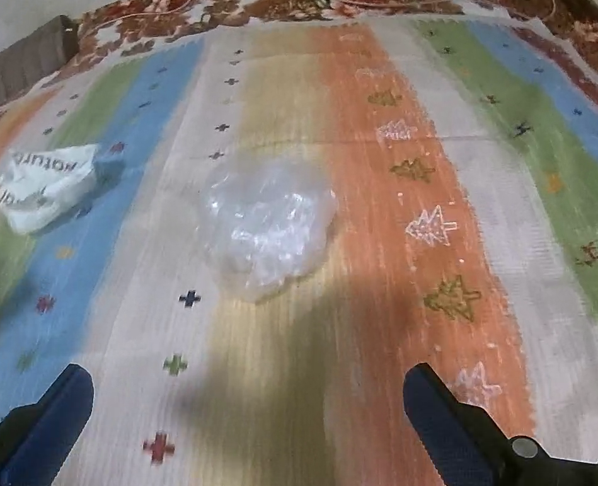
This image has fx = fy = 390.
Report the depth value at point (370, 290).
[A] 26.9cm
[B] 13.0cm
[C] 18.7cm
A
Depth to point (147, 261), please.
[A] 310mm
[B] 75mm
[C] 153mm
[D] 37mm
A
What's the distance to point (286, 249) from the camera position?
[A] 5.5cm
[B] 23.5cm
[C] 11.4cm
B
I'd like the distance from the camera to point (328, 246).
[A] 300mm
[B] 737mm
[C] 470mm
A
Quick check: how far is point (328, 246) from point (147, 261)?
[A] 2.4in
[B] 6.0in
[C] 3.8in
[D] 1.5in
B
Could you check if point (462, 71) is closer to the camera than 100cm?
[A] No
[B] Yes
B
